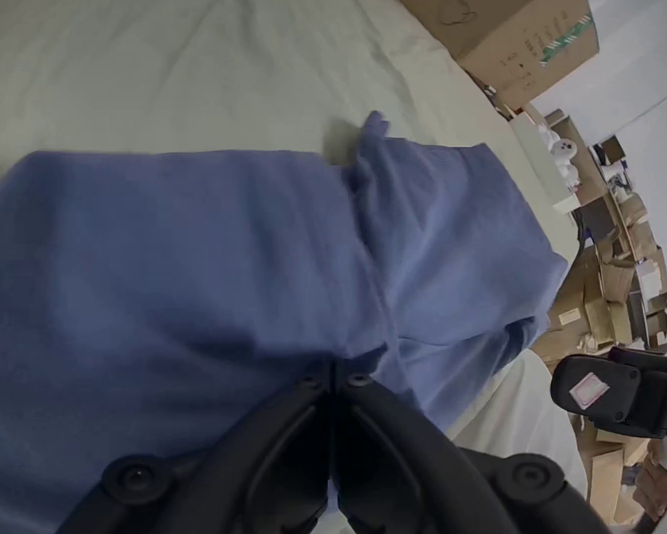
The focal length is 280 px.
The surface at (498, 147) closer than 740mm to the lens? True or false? True.
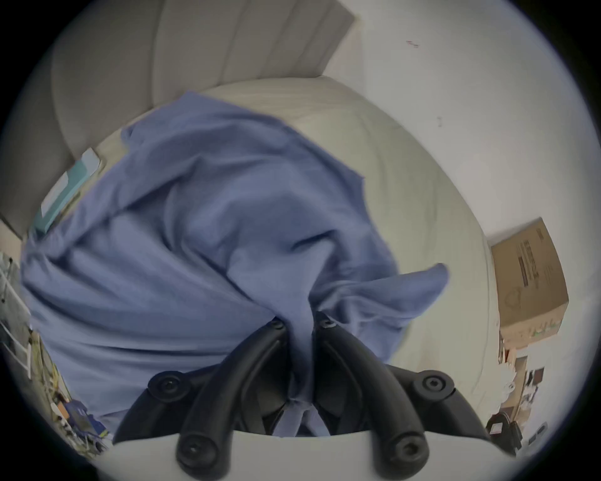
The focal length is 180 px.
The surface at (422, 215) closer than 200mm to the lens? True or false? False.
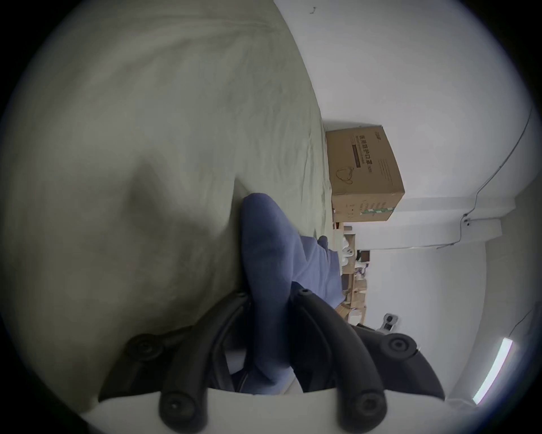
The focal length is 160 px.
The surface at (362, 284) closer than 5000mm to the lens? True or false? True.
